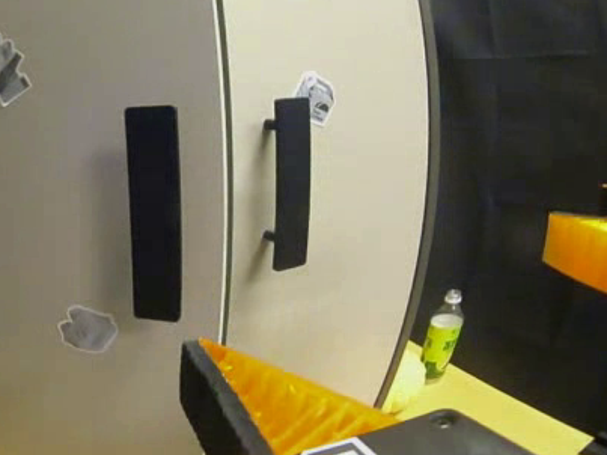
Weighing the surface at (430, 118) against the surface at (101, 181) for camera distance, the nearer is the surface at (101, 181).
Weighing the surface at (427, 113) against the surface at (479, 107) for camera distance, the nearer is the surface at (427, 113).
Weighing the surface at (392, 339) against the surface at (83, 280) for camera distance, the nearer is the surface at (83, 280).
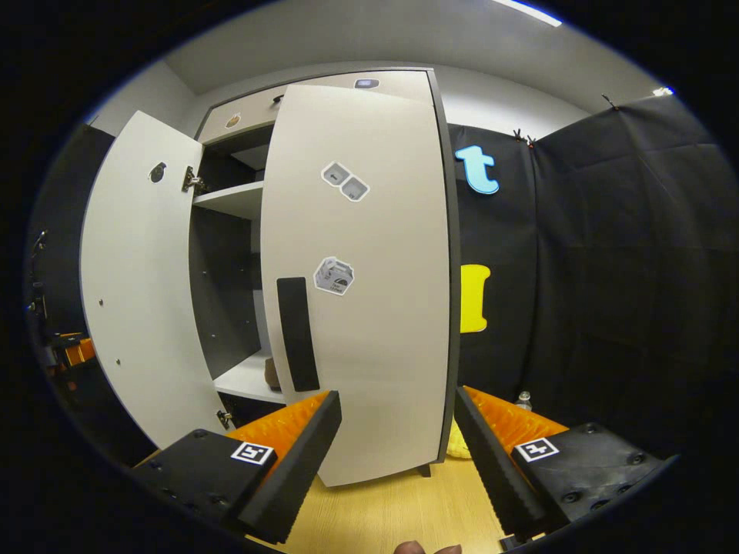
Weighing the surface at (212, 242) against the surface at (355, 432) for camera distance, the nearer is the surface at (355, 432).
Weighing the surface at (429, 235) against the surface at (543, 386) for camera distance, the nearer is the surface at (429, 235).
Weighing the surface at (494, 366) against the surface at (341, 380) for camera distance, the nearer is the surface at (341, 380).
